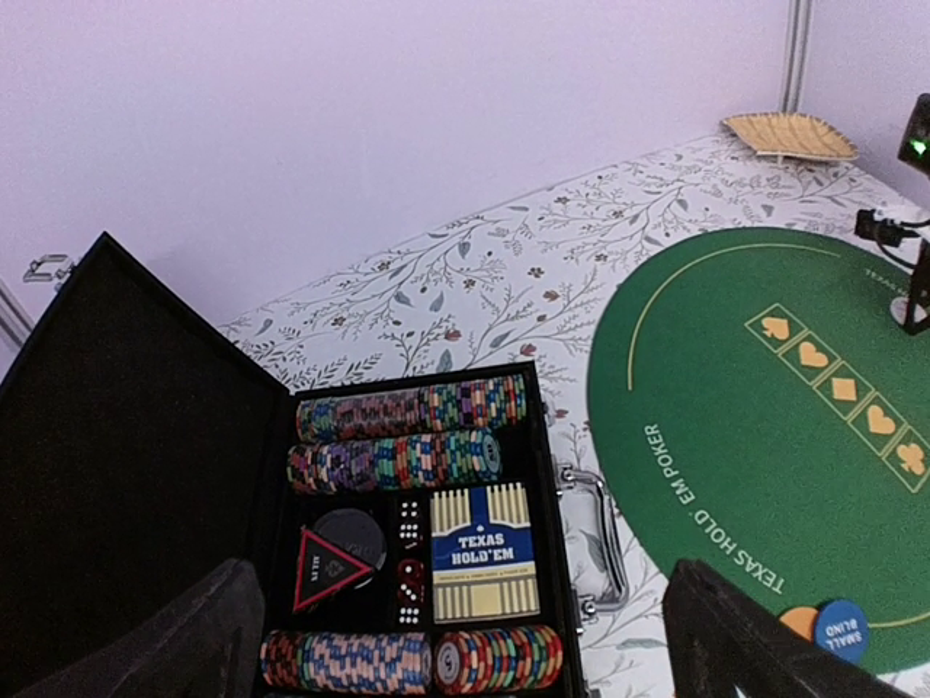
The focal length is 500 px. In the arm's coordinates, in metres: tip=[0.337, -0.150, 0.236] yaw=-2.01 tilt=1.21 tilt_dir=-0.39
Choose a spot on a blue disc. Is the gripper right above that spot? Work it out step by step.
Blue disc: at (840, 631)
Spot straight below the gripper: (510, 673)
Gap right in the picture ≈ 0.221 m
Gap up in the picture ≈ -0.014 m, ignoring height (the point only appears above the landing spot because of the viewpoint)
Picture right, in the arm's axes = (cos(yaw), sin(yaw)) = (cos(-2.01), sin(-2.01)) = (-0.425, -0.905)
Picture up, in the arm's axes = (-sin(yaw), cos(yaw)) = (0.905, -0.425)
Move = gap right × picture right + gap up × picture up = 0.221 × (-0.425, -0.905) + (-0.014) × (0.905, -0.425) = (-0.107, -0.194) m
Goal = tip + move = (0.337, -0.150) + (-0.107, -0.194) = (0.230, -0.344) m
Length of the move = √((-0.107)² + (-0.194)²) = 0.222 m
Lined up (within 0.02 m)? 0.222 ≥ 0.02, so no
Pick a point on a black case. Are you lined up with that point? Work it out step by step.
Black case: at (147, 436)
Spot straight below the gripper: (510, 673)
Gap right in the picture ≈ -0.216 m
Gap up in the picture ≈ 0.115 m
Picture right, in the arm's axes = (cos(yaw), sin(yaw)) = (cos(-2.01), sin(-2.01)) = (-0.425, -0.905)
Picture up, in the arm's axes = (-sin(yaw), cos(yaw)) = (0.905, -0.425)
Move = gap right × picture right + gap up × picture up = -0.216 × (-0.425, -0.905) + 0.115 × (0.905, -0.425) = (0.196, 0.147) m
Goal = tip + move = (0.337, -0.150) + (0.196, 0.147) = (0.533, -0.003) m
Length of the move = √(0.196² + 0.147²) = 0.245 m
Lined up (within 0.02 m)? 0.245 ≥ 0.02, so no
